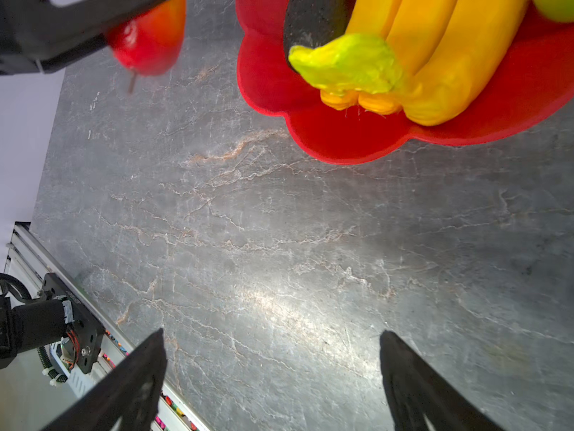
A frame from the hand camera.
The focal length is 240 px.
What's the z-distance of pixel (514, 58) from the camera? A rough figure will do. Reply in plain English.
Relative to the camera, pixel (514, 58) sits at a depth of 6 in.

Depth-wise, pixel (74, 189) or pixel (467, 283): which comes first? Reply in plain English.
Of pixel (74, 189) and pixel (467, 283), the shallower in depth is pixel (467, 283).

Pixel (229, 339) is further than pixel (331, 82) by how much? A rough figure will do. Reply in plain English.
Pixel (229, 339) is more remote from the camera than pixel (331, 82) by 5 in.

